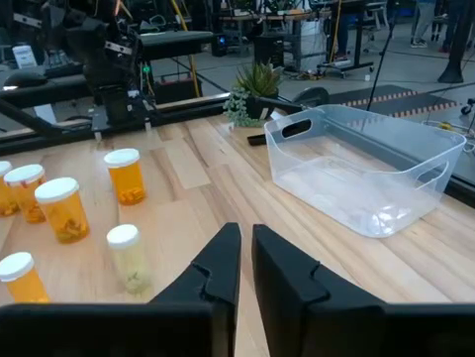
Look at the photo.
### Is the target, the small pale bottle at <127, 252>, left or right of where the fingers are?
left

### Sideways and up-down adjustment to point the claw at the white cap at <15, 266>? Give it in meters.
0.176 left, 0.100 down

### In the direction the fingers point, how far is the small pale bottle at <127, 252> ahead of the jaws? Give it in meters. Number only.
0.146

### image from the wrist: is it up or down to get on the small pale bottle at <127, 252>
down

